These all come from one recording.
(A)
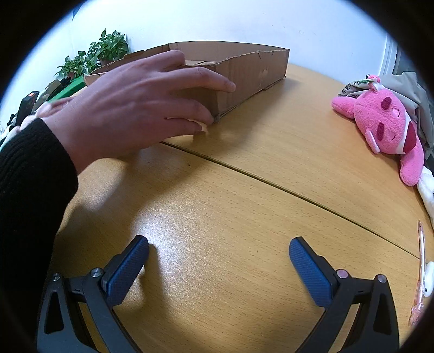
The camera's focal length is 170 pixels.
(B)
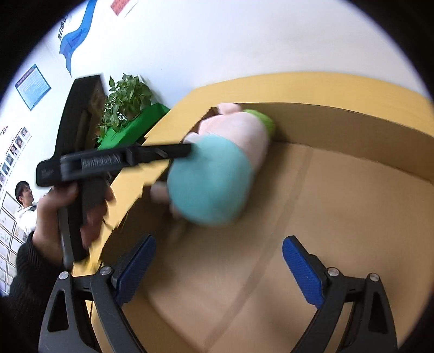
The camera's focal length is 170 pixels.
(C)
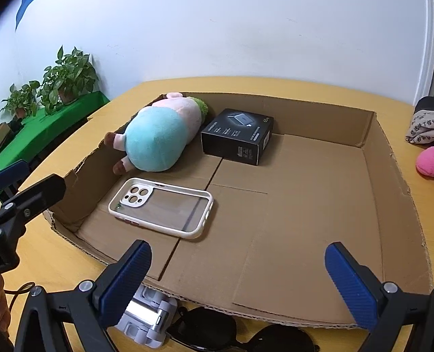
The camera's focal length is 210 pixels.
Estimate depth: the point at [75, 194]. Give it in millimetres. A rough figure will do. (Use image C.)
267
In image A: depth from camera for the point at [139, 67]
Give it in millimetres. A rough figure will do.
106
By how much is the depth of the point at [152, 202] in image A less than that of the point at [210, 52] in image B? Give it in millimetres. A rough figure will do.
420
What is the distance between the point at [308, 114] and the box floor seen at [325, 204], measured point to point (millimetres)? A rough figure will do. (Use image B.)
125
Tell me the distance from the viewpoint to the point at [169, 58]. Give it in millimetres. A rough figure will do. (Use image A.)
121
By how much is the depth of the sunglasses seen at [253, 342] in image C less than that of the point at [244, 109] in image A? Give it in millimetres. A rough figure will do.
89
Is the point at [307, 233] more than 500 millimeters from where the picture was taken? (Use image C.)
no
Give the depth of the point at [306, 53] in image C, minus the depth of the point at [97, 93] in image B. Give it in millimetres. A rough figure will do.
553
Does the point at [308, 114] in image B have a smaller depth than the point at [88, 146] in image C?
yes
